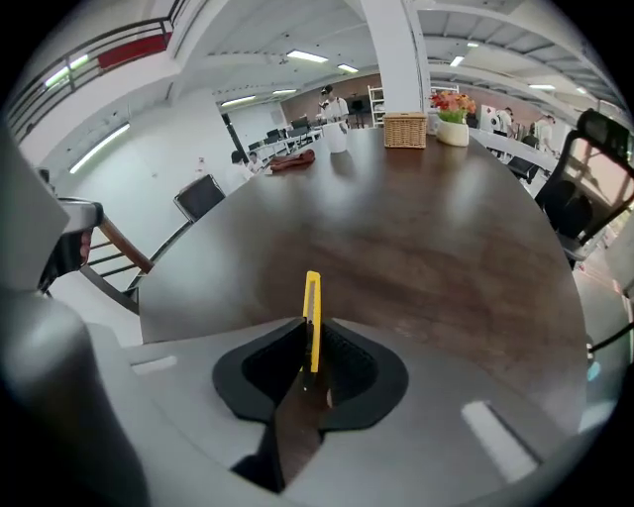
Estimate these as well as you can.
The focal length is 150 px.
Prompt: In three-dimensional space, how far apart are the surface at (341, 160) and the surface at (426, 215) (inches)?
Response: 11.0

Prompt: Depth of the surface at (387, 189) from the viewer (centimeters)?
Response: 20.1

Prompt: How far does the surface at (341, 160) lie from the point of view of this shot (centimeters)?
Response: 34.2

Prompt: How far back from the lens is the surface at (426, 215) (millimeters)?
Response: 145

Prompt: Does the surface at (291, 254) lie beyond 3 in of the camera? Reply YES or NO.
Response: YES.

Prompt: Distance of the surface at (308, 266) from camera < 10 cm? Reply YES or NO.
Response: NO.

